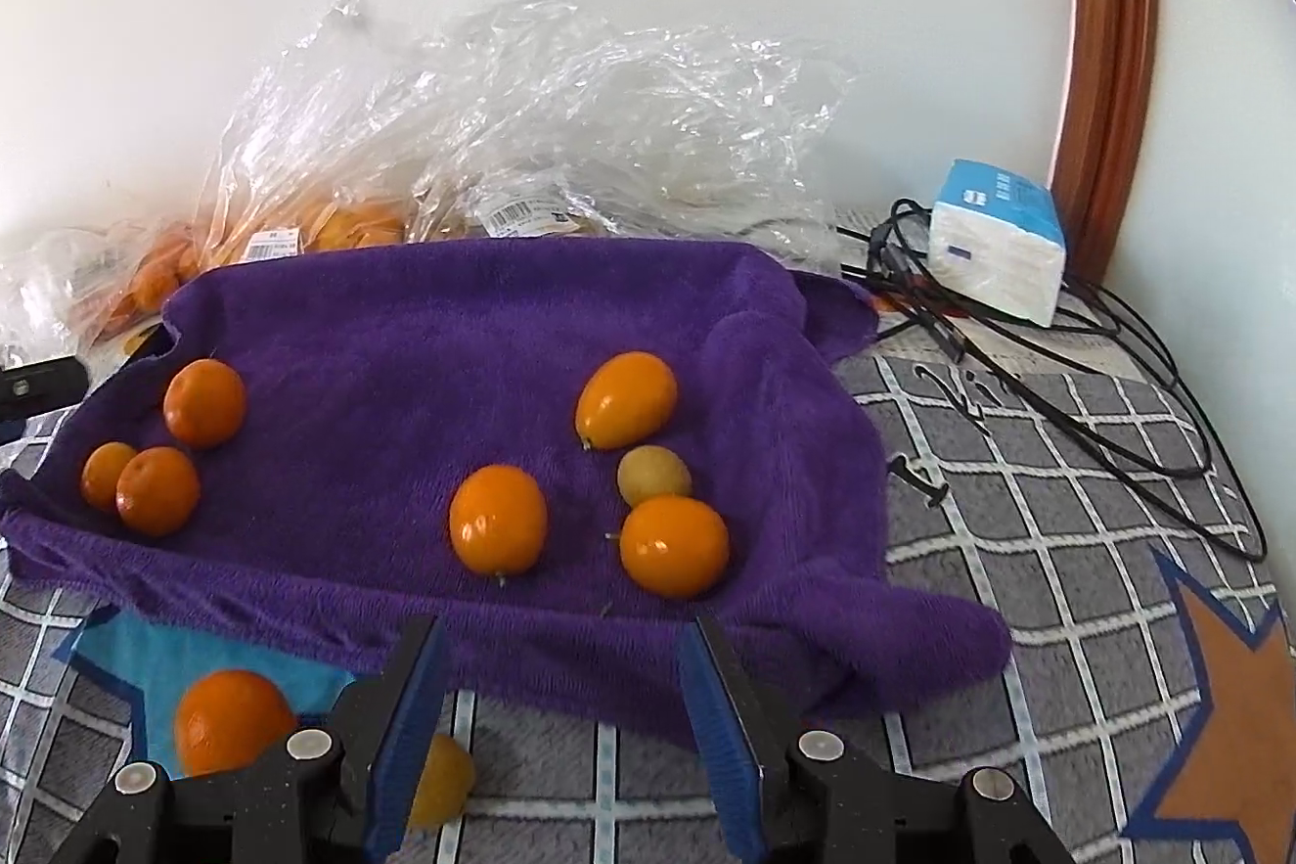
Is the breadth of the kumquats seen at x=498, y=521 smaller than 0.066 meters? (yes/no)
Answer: Yes.
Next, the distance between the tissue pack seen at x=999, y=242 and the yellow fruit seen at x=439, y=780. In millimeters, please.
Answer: Around 374 millimeters.
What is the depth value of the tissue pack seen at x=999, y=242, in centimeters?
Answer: Around 26.1 centimeters.
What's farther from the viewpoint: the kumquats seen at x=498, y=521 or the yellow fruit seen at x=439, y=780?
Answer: The kumquats.
